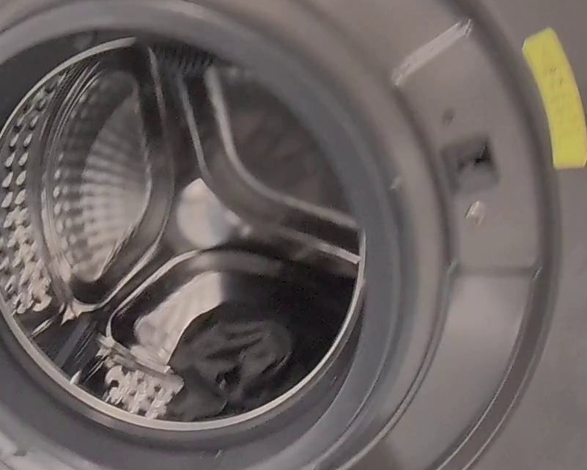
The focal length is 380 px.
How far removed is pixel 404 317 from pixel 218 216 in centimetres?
31.7

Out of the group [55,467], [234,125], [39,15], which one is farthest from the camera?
[234,125]

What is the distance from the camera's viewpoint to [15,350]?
254 millimetres

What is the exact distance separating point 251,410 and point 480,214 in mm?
210

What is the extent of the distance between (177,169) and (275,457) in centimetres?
34.4

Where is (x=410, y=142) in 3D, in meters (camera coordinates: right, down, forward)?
(0.050, -0.039, 0.172)

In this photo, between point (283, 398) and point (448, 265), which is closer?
point (448, 265)

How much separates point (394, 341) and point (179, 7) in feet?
0.582

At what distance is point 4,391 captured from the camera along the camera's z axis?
21.6 cm

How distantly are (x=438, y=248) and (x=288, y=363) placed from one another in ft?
0.524

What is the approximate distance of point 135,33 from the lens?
0.532 ft

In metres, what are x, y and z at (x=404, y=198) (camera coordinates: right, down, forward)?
(0.048, -0.016, 0.174)

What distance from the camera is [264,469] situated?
0.669 ft

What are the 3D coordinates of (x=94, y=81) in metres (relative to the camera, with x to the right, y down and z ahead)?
(-0.236, -0.211, 0.443)

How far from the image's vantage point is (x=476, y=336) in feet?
0.610

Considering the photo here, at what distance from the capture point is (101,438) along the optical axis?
9.88 inches

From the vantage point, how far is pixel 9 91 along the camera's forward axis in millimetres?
191

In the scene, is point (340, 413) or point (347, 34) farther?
point (340, 413)

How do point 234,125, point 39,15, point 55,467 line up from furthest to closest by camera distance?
point 234,125 → point 55,467 → point 39,15

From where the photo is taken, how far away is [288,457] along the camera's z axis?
0.202 meters

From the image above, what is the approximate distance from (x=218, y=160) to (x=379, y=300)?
312 mm

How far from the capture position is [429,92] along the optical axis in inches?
6.63
